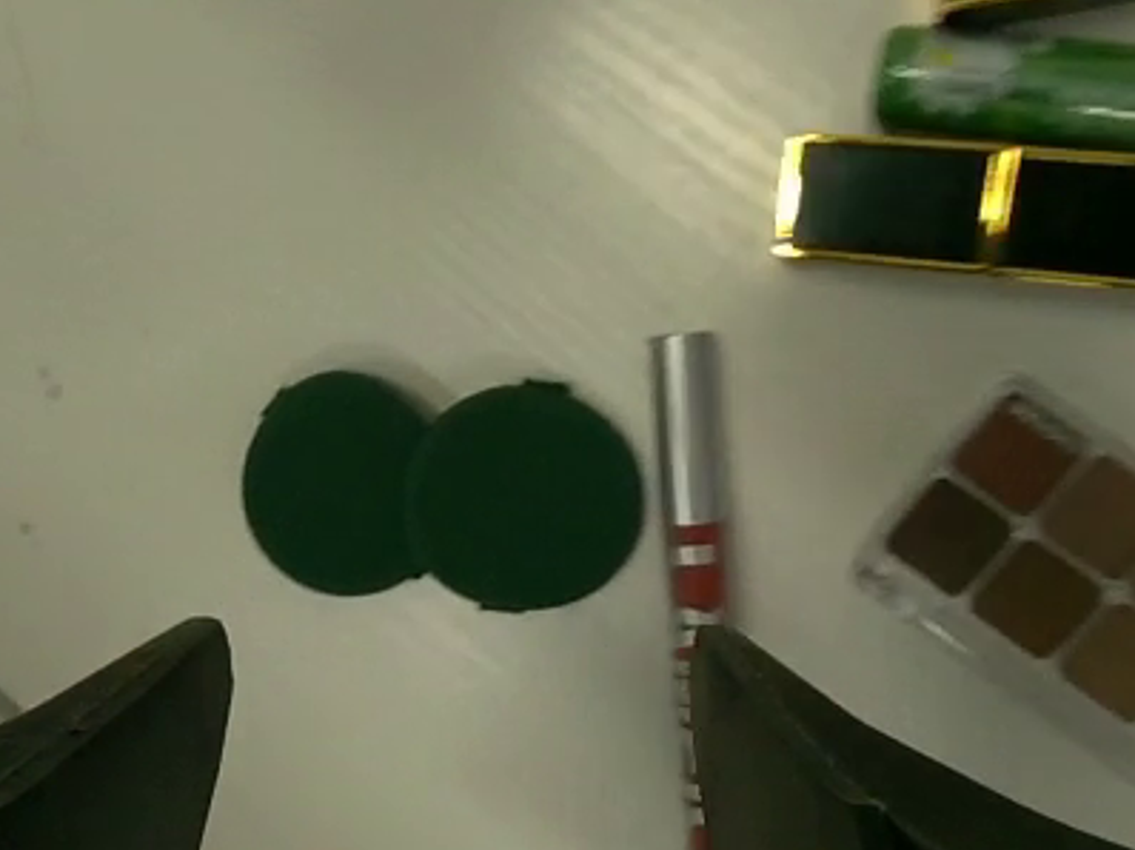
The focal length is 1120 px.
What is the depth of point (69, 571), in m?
0.294
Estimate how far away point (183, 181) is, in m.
0.263
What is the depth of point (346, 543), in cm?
26.0
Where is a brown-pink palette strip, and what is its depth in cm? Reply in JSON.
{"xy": [1130, 611], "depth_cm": 21.6}
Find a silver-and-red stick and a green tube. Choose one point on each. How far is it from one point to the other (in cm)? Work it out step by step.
Silver-and-red stick: at (697, 551), depth ~ 23.6 cm
Green tube: at (1087, 89), depth ~ 19.1 cm
Difference across the image ~ 10.1 cm
Depth difference = 23.6 - 19.1 = 4.5 cm
Total distance = sqrt(difference across the image**2 + depth difference**2) = sqrt(10.1**2 + 4.5**2) = 11.1 cm
